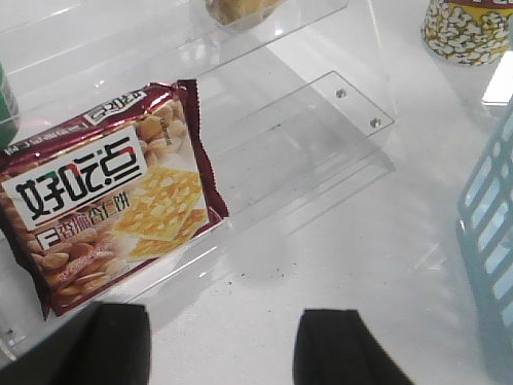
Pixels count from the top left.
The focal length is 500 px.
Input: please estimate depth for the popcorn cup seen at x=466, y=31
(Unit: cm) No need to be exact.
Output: About 49 cm
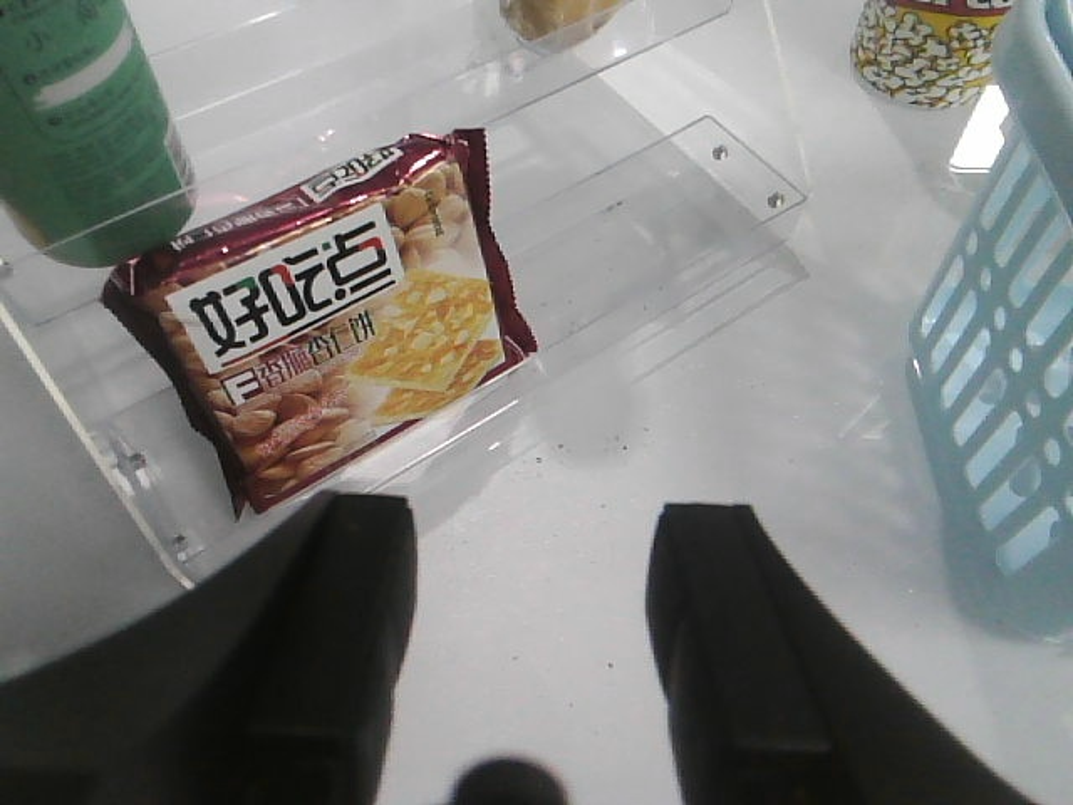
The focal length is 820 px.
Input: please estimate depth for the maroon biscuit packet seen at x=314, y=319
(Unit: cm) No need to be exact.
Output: About 30 cm
